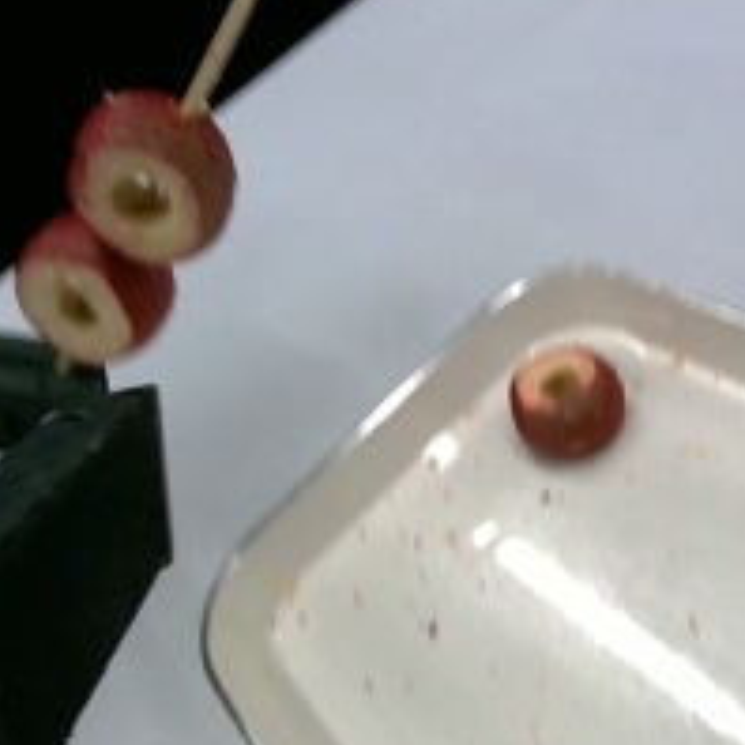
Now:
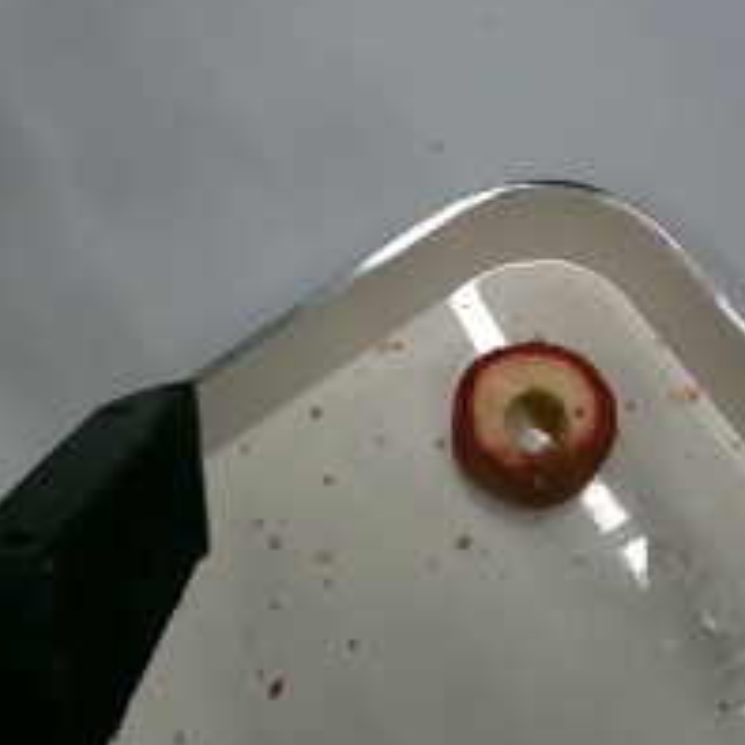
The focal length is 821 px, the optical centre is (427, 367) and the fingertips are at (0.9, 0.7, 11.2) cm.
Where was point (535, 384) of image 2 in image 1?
[555, 364]
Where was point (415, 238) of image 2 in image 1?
[470, 326]
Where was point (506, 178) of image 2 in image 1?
[526, 271]
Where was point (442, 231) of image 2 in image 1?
[489, 320]
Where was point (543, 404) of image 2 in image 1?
[564, 376]
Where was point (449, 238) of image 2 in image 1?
[494, 326]
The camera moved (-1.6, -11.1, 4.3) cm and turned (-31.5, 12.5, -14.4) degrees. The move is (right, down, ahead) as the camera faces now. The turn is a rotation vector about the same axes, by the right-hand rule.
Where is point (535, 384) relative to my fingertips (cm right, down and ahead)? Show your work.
In image 1: (555, 364)
Lens distortion: small
With the camera's turn undone = (555, 364) rotated by (31.5, -12.5, 14.4) degrees = (438, -118)
Parallax in y = -118 − 384 = -502 px
Pixels from centre = -118 − 367 = -485 px
Depth = (focal length × move down − pixels from centre × move ahead) / parallax = (821 × (-11.1) − (-485) × 4.3) / (-502) = (-9113.1 − (-2085.5)) / (-502) = -7027.6 / (-502) = 14.0 cm
Right of the camera = (x − centre x) × depth / focal length = (535 − 427) × 14.0 / 821 = 1.8 cm
Down from the camera = (y − centre y) × depth / focal length = (384 − 367) × 14.0 / 821 = 0.3 cm
Offset = (right, down, depth) − fingertips = (1.8, 0.3, 14.0) − (0.9, 0.7, 11.2) = (0.9, -0.4, 2.8) cm
Between the fingers? no
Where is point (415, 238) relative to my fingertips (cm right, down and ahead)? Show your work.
In image 1: (470, 326)
Lens distortion: small
With the camera's turn undone = (470, 326) rotated by (31.5, -12.5, 14.4) degrees = (354, -204)
Parallax in y = -204 − 238 = -442 px
Pixels from centre = -204 − 367 = -571 px
Depth = (focal length × move down − pixels from centre × move ahead) / parallax = (821 × (-11.1) − (-571) × 4.3) / (-442) = (-9113.1 − (-2455.3)) / (-442) = -6657.8 / (-442) = 15.1 cm
Right of the camera = (x − centre x) × depth / focal length = (415 − 427) × 15.1 / 821 = -0.2 cm
Down from the camera = (y − centre y) × depth / focal length = (238 − 367) × 15.1 / 821 = -2.4 cm
Offset = (right, down, depth) − fingertips = (-0.2, -2.4, 15.1) − (0.9, 0.7, 11.2) = (-1.1, -3.1, 3.9) cm
Between the fingers? no
